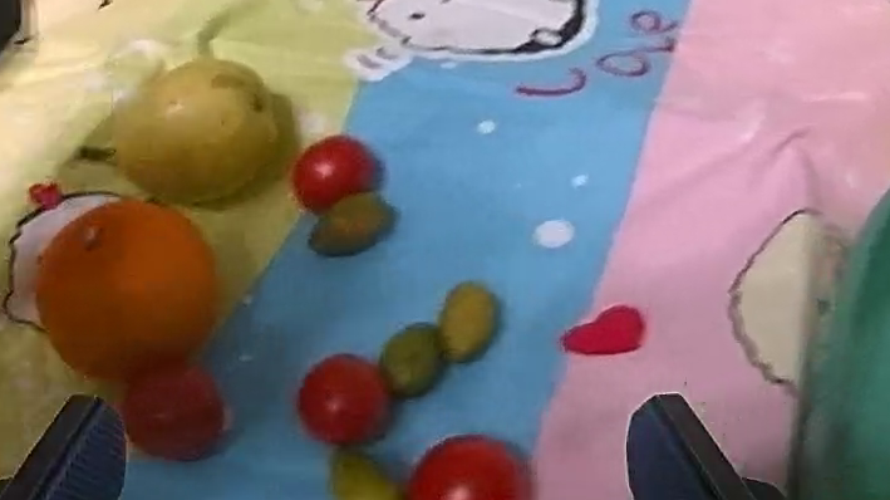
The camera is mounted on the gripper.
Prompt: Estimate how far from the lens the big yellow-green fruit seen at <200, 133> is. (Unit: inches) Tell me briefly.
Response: It's roughly 11.3 inches from the lens.

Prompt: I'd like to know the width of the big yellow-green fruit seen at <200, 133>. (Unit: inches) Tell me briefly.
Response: Looks like 2.6 inches.

